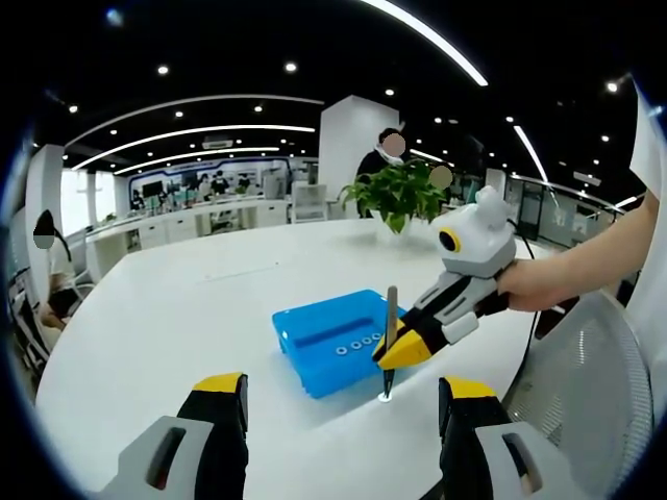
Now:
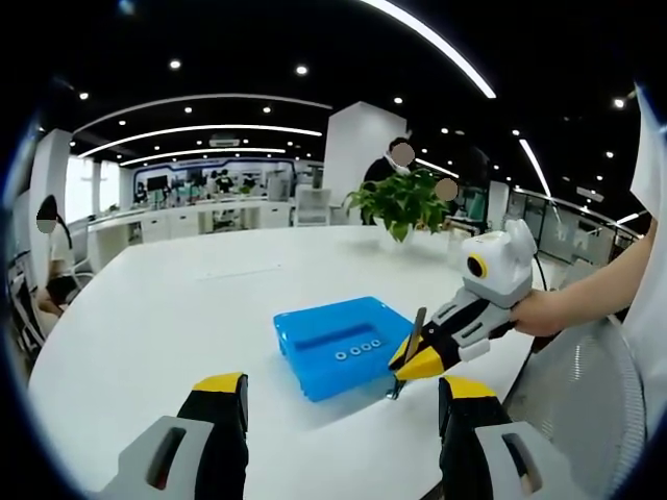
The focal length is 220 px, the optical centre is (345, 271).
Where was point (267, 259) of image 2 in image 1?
[265, 258]
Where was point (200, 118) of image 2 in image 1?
[192, 121]
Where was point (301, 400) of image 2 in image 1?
[303, 397]
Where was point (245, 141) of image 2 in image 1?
[238, 141]
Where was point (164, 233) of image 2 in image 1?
[162, 239]
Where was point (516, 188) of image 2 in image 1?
[513, 174]
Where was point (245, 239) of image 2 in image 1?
[243, 238]
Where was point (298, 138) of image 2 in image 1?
[291, 135]
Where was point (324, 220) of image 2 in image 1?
[322, 215]
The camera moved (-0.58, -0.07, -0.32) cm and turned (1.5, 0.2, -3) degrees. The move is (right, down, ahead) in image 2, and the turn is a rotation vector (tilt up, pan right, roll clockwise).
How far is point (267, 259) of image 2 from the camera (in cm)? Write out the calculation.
Match in image 1: (265, 258)
Lens distortion: small
Corrected for the turn = (265, 258) rotated by (-1.5, -0.2, 3) degrees = (265, 260)
Shift in x = 265 - 267 = -2 px, too small to triangulate
Depth ~ 64.7 cm
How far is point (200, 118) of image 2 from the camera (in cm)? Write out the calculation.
Match in image 1: (192, 121)
Lens distortion: too large to triangulate
Depth ~ 291.3 cm
